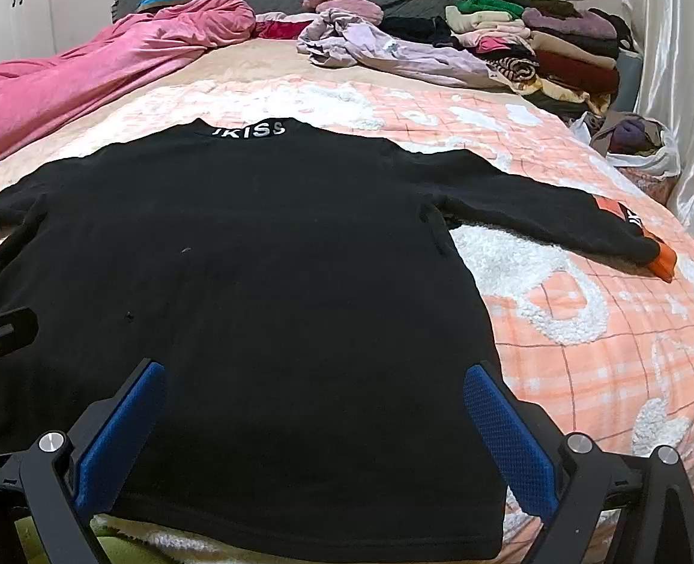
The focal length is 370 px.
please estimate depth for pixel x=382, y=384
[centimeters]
19.8 cm
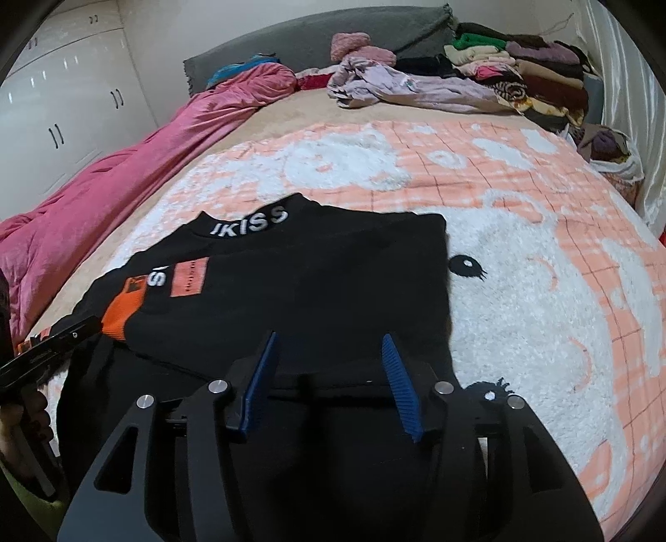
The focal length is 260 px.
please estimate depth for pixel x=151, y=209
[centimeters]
45.2 cm
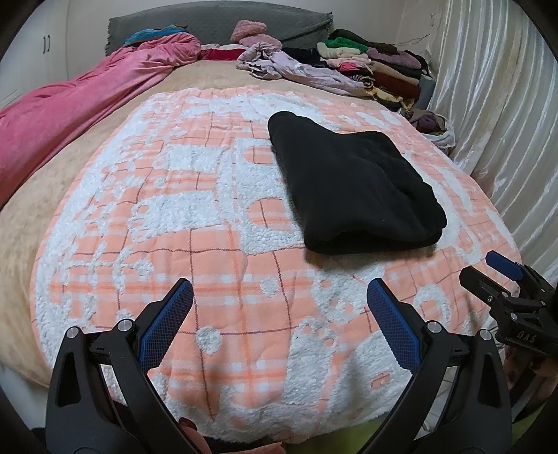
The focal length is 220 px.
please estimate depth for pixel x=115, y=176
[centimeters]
24.4 cm
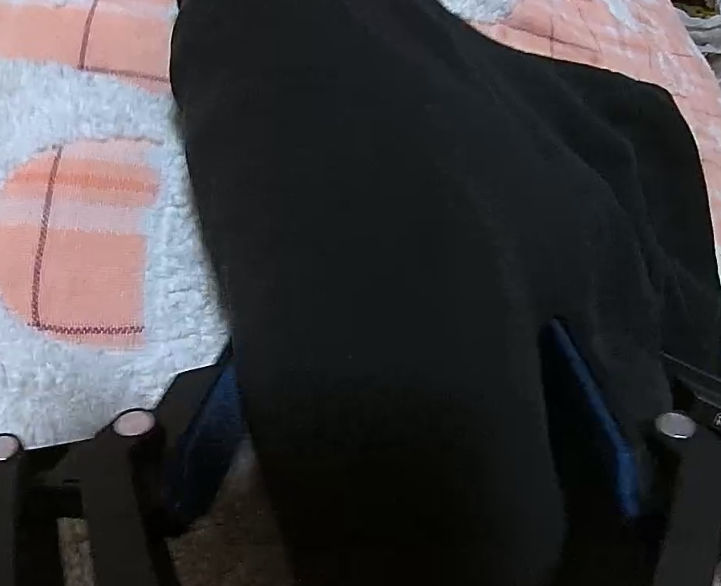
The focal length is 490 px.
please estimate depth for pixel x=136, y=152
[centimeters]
12.2 cm
